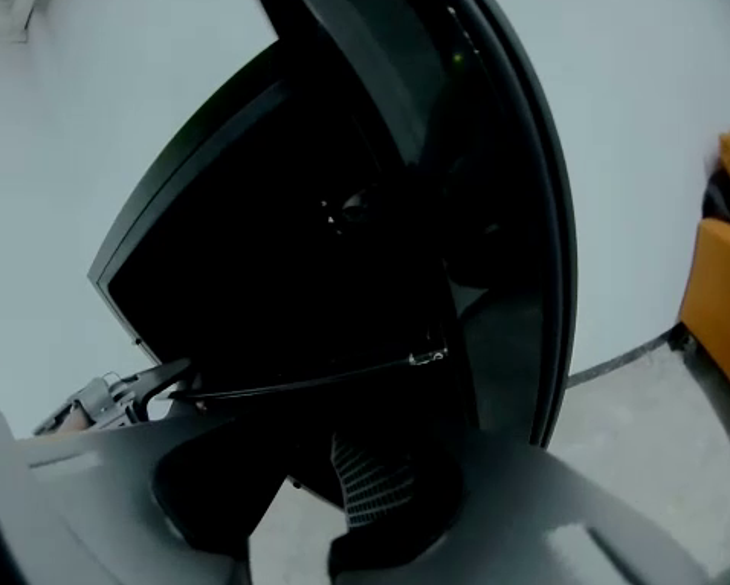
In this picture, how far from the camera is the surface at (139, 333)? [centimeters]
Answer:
It's 19.9cm away.
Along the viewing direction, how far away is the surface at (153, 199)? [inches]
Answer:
Around 4.7in.
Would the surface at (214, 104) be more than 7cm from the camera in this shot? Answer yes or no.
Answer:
Yes
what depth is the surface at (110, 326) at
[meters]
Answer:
The camera is 0.490m from the surface at (110, 326).
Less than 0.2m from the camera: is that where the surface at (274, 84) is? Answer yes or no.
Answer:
Yes
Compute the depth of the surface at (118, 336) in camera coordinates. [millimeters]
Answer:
The surface at (118, 336) sits about 507mm away.
